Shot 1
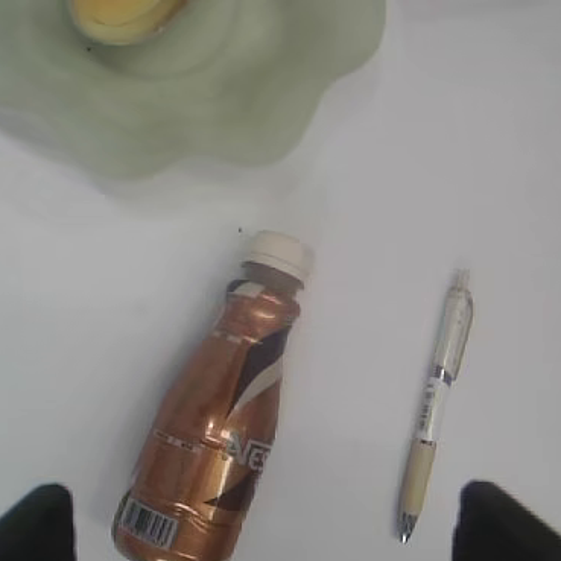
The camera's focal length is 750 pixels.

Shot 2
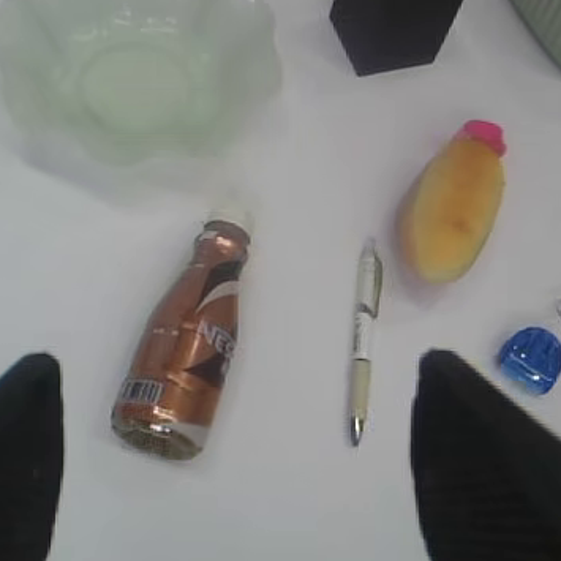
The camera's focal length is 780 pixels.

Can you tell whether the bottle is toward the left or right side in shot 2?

Left.

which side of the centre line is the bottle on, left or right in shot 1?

Left.

